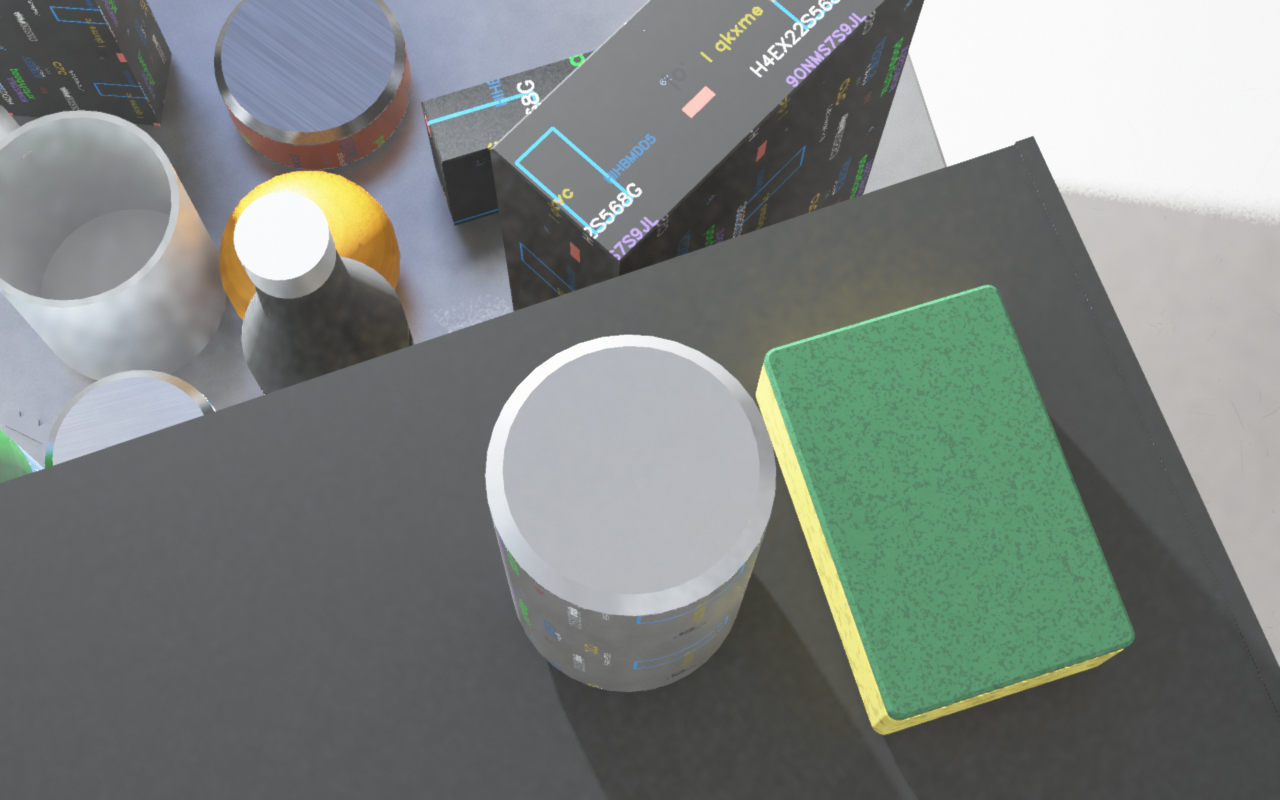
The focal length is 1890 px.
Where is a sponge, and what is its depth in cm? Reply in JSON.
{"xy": [939, 509], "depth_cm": 51.3}
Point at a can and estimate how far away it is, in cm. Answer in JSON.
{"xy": [313, 78], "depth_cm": 83.4}
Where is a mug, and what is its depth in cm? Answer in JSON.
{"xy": [97, 239], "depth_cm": 84.3}
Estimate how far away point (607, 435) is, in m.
0.428
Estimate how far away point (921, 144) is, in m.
0.867
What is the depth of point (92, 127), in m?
0.767
